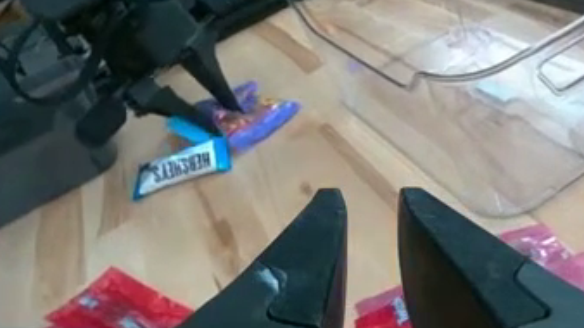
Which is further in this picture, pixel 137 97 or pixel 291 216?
pixel 137 97

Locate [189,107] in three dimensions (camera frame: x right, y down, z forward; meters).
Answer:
(-0.084, -0.047, 0.473)

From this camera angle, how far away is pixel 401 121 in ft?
1.117

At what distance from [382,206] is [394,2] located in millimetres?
271

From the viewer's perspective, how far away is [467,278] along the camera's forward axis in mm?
71

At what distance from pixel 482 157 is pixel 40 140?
35.1 centimetres

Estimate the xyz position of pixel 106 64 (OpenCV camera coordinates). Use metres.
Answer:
(-0.148, -0.080, 0.456)

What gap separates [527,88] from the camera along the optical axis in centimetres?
27.9

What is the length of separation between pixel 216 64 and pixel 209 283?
20.3cm

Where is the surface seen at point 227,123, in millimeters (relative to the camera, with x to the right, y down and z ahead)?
(-51, -33, 458)

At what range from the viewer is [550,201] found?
0.937 feet

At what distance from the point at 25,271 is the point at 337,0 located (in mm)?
373

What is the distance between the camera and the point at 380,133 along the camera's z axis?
37.6cm

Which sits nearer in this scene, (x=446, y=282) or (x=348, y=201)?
(x=446, y=282)

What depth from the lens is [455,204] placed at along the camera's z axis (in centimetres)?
30.9

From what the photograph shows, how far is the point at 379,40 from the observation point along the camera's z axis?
1.574ft

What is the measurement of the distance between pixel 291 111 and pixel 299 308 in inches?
14.91

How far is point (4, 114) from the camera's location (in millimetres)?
479

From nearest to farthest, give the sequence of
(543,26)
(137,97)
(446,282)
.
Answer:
(446,282) < (543,26) < (137,97)

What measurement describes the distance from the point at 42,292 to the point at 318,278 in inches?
14.20

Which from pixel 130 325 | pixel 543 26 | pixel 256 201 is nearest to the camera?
pixel 130 325

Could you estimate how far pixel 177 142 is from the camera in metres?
0.463

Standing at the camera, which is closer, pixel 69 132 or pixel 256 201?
pixel 256 201
